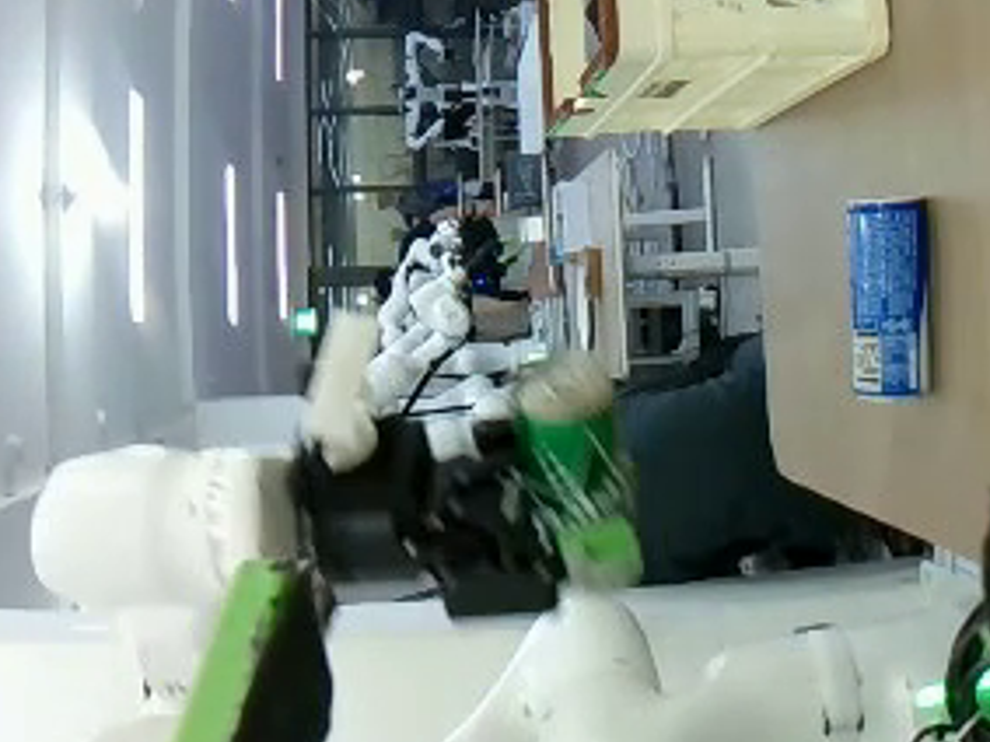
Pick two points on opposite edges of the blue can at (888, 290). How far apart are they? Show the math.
Real size ≈ 13.2 cm
Opposite edges: (888, 201), (888, 397)
Size in pixels = 397 − 201 = 196 px
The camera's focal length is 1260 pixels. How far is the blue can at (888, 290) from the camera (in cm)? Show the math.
Distance from the camera = focal length × real size / size in pixels = 1260 × 13.2 / 196 = 84.9 cm
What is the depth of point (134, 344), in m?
4.232
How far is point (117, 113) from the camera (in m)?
4.128
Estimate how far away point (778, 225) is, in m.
1.180
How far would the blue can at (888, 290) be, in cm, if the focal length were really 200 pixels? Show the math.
Distance from the camera = focal length × real size / size in pixels = 200 × 13.2 / 196 = 13.5 cm
